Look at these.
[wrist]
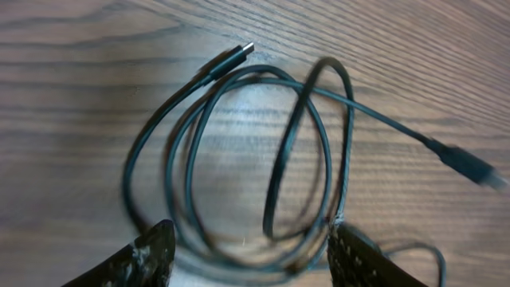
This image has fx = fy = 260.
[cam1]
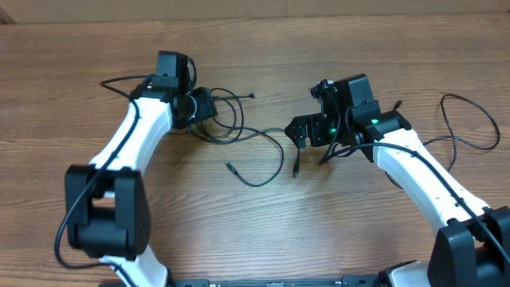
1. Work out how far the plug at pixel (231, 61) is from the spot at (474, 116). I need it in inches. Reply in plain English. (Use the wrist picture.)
It comes to 9.0 in.
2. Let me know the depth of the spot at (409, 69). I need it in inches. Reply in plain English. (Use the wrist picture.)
It's about 8.0 in away.
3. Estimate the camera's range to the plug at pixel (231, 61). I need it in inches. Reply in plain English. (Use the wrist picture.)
6.1 in, roughly.
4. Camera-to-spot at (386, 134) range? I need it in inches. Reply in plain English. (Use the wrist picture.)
8.0 in, roughly.
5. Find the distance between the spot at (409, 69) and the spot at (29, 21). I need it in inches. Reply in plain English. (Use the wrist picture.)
It's about 9.6 in.
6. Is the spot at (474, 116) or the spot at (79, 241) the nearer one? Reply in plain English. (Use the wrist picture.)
The spot at (79, 241) is the nearer one.
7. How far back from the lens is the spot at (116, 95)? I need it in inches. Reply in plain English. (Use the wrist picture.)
Its depth is about 5.5 in.
